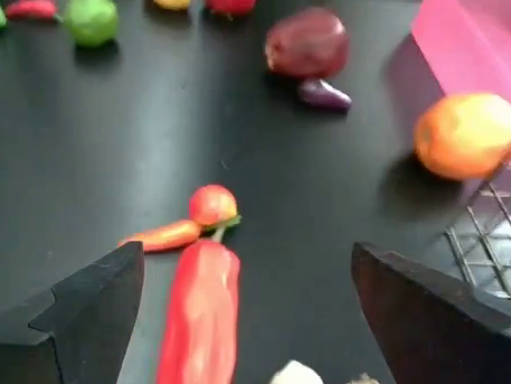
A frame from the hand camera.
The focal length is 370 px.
the small red tomato at x=214, y=205_width: 3.2 cm
the small red tomato at x=214, y=205 distance from viewpoint: 24.6 cm
d(the small red tomato at x=214, y=205, the pink bin at x=494, y=31): 48.5 cm
